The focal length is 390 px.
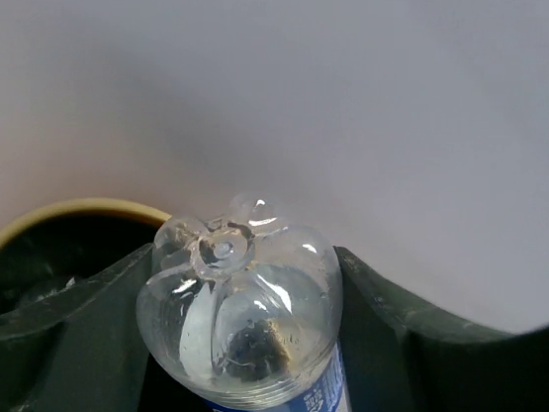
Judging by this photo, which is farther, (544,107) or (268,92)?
(544,107)

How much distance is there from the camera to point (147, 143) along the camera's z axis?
27.6 centimetres

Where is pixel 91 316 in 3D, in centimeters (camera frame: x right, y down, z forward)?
(-3.9, 2.3, 8.0)

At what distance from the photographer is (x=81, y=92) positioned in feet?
0.80

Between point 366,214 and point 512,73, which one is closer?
point 512,73

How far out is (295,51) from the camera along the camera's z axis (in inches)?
10.22

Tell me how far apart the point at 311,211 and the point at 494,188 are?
17.3 centimetres

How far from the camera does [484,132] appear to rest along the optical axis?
325 mm

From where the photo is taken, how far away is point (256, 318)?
0.392ft

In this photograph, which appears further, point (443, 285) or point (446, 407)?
point (443, 285)

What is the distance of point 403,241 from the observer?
0.39m

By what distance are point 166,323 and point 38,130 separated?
0.21m

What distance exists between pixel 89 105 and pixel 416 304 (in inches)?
9.49

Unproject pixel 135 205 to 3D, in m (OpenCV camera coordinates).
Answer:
(-0.104, 0.000, 0.286)

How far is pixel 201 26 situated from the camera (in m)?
0.24

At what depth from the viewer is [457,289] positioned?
1.476 ft

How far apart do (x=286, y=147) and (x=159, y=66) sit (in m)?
0.11
